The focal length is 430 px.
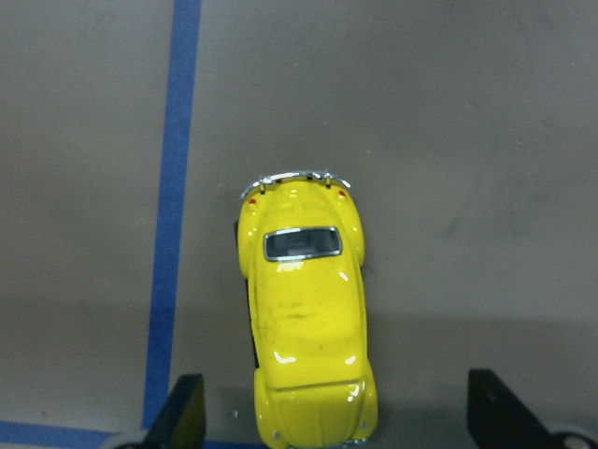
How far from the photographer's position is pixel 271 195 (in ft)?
0.513

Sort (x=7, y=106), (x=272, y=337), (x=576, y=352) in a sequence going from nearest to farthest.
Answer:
1. (x=272, y=337)
2. (x=7, y=106)
3. (x=576, y=352)

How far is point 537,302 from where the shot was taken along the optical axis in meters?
0.183

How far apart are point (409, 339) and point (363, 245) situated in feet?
0.169

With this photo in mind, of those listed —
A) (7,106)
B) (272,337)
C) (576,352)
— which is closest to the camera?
(272,337)

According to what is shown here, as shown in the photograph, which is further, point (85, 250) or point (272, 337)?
point (85, 250)

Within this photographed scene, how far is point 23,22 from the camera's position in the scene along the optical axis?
6.33 inches

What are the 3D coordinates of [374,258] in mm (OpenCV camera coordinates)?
(29, 15, 178)

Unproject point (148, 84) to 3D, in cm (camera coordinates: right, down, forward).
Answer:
(-6.0, -5.2, 16.5)

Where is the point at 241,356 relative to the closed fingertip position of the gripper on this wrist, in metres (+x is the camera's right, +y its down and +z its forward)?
(-0.037, -0.003, 0.022)

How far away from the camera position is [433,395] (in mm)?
186

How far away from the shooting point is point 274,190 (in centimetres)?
15.8

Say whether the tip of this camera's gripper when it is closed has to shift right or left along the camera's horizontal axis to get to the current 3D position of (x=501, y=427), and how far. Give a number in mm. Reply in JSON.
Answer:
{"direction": "right", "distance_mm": 45}

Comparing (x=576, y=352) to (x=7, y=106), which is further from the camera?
(x=576, y=352)

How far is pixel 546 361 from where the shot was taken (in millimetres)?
186

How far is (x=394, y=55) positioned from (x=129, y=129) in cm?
10.7

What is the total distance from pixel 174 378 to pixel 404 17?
17.2 cm

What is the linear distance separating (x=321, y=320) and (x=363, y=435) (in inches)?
1.89

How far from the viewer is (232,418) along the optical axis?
185 mm

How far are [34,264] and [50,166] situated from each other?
4.0 cm

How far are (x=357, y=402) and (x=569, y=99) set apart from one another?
14.3 cm

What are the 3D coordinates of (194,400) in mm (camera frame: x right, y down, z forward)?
(-34, 55, 133)

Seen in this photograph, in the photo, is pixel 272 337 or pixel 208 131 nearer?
pixel 272 337

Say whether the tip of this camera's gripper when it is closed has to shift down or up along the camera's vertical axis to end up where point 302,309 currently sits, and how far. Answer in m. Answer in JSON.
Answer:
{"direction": "up", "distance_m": 0.031}

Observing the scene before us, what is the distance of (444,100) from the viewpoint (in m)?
0.170

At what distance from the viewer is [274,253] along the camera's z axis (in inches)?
5.70

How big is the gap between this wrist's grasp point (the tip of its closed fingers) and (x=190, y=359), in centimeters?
6.2
